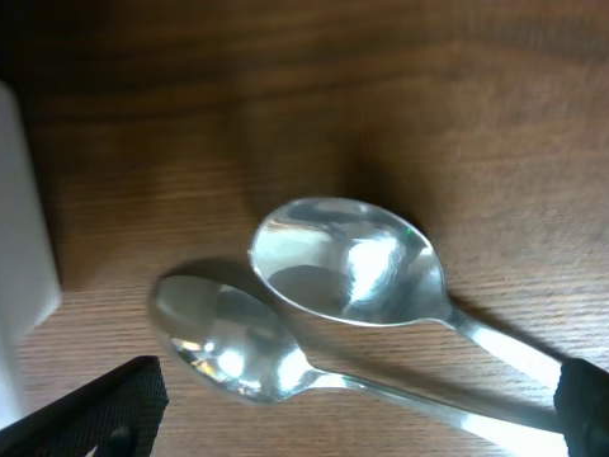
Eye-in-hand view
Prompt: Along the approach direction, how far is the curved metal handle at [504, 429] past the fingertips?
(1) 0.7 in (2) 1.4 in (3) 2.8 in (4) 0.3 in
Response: 2

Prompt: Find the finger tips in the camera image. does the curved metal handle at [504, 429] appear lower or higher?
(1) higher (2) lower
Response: 2

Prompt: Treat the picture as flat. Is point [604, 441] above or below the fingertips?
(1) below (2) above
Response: 1

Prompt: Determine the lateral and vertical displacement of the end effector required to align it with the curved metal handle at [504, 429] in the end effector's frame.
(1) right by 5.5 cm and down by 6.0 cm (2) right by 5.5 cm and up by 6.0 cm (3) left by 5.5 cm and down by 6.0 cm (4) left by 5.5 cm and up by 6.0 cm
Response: 1

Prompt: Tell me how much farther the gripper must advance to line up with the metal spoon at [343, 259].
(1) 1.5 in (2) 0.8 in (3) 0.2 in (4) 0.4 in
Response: 1

